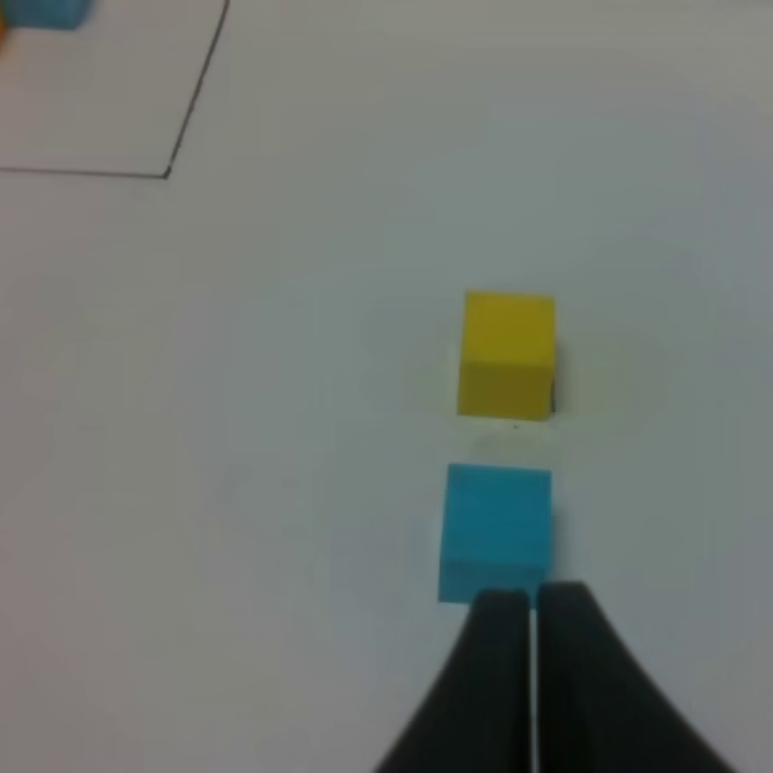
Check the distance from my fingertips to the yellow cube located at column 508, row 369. 11.3 inches
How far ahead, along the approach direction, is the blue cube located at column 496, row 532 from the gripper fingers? 8.2 inches
